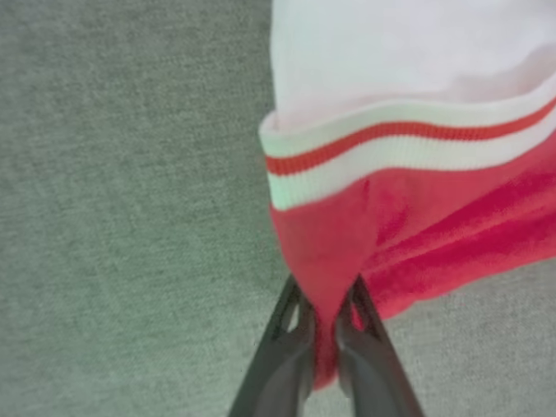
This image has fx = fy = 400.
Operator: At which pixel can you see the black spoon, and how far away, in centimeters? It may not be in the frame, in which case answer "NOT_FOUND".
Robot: NOT_FOUND
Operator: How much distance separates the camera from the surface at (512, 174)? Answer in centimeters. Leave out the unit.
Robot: 11
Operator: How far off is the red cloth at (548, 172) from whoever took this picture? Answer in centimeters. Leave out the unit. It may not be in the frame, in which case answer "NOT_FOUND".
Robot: 11
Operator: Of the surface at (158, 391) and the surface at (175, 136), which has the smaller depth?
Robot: surface at (175, 136)
